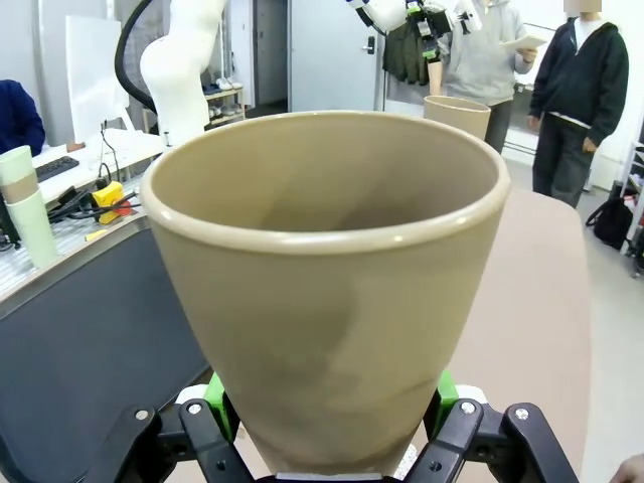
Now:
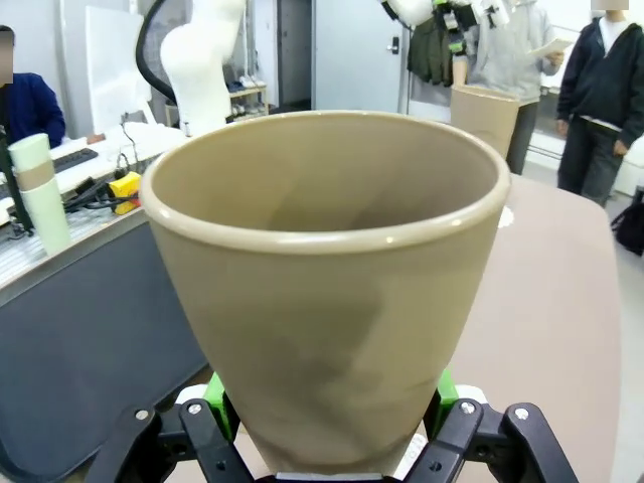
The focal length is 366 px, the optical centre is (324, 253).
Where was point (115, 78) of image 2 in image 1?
[94, 87]
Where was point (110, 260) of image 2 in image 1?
[101, 272]
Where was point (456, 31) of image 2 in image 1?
[429, 38]
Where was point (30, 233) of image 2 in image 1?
[17, 245]
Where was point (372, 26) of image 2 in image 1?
[348, 26]
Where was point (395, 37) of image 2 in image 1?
[371, 37]
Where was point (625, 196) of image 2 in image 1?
[602, 191]
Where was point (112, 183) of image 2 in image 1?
[95, 193]
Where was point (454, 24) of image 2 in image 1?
[427, 31]
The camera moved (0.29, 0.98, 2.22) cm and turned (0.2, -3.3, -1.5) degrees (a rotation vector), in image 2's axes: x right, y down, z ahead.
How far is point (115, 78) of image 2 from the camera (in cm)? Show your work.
Same point in image 1: (94, 87)
Lens distortion: too large to triangulate
Estimated depth ≈ 86.4 cm
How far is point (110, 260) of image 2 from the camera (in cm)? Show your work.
Same point in image 1: (101, 272)
Lens distortion: too large to triangulate
Estimated depth ≈ 35.6 cm
